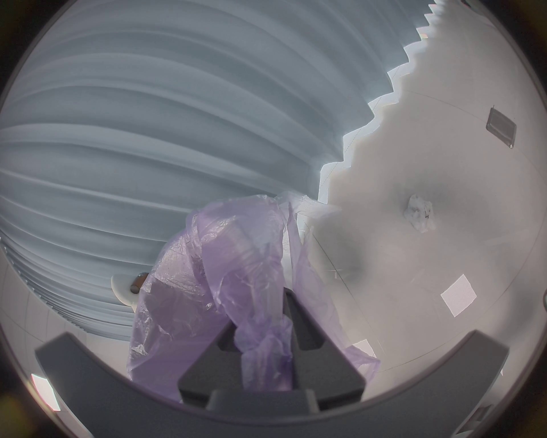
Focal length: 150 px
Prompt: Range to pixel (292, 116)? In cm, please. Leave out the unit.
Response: 39.6

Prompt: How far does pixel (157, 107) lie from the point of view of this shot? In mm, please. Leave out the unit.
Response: 275

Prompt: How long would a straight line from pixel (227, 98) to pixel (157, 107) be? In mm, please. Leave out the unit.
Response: 200

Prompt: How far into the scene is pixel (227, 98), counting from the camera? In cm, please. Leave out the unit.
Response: 32.5

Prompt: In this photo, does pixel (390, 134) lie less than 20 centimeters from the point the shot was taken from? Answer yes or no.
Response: No

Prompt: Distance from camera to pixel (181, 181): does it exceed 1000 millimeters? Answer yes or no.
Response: No

